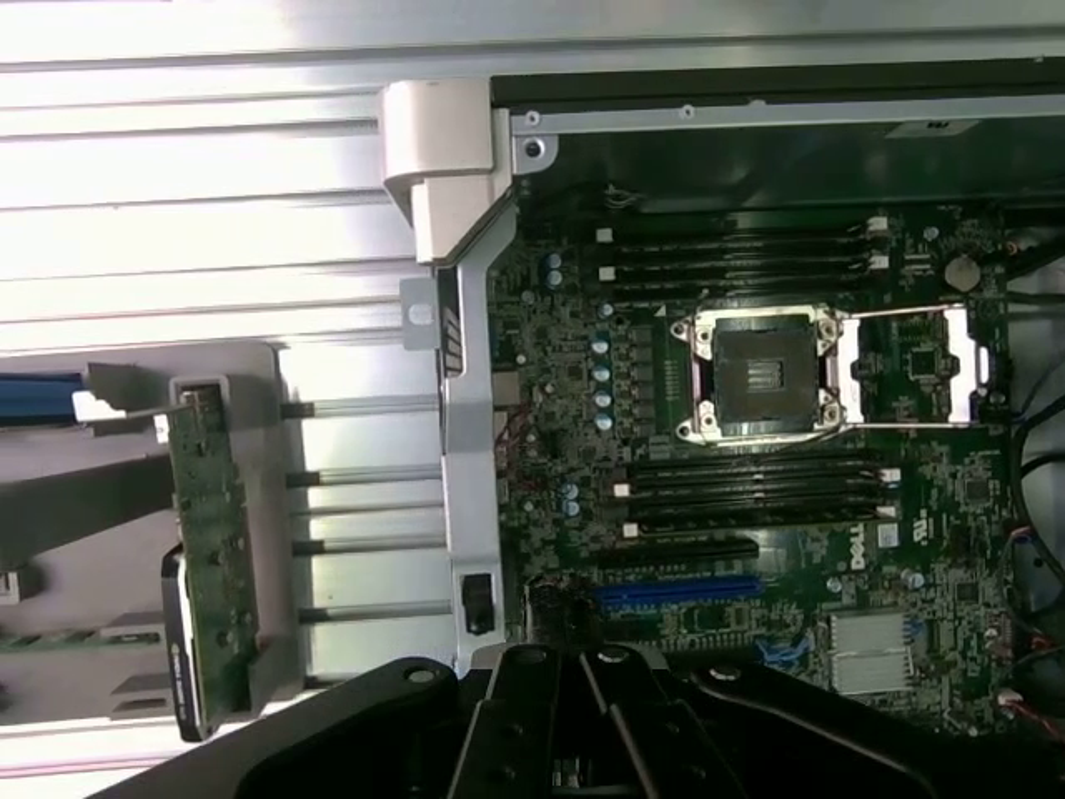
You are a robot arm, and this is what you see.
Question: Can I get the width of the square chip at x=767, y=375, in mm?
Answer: 59 millimetres

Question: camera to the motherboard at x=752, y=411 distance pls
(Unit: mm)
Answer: 360 millimetres

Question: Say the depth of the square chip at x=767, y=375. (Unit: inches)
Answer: 14.2 inches

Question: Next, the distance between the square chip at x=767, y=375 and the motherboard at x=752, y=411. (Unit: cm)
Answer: 2.2 centimetres

